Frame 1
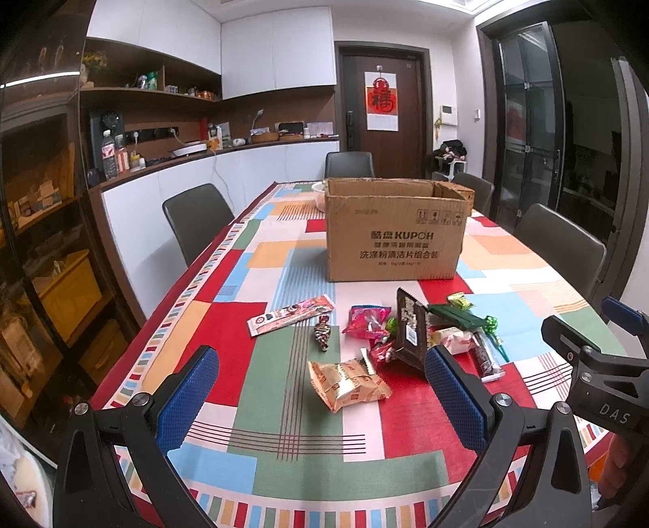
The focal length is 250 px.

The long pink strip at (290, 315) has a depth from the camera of 343 millimeters.
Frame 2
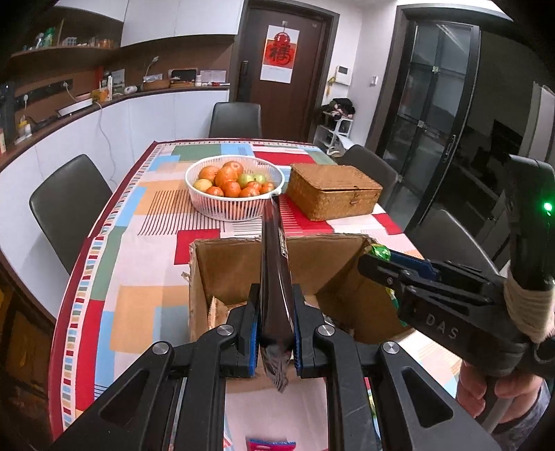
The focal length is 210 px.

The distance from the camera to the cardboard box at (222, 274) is 262 millimeters.
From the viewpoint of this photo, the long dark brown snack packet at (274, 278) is 93 millimeters away.
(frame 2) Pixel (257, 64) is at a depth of 1657 millimeters.
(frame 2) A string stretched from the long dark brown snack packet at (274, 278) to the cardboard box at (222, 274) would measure 184 millimeters.
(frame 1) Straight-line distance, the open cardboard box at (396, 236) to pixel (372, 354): 192 millimeters.
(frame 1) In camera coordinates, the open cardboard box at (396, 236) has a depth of 371 millimeters.
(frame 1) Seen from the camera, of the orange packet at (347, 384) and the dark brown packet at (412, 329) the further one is the dark brown packet.
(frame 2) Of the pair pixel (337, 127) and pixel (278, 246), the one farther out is pixel (337, 127).
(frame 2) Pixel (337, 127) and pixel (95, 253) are 2125 millimeters apart.
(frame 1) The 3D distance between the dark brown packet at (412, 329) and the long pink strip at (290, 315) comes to 165 millimeters.
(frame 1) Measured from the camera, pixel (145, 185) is 871 millimeters away.
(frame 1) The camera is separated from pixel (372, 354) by 265 millimeters.
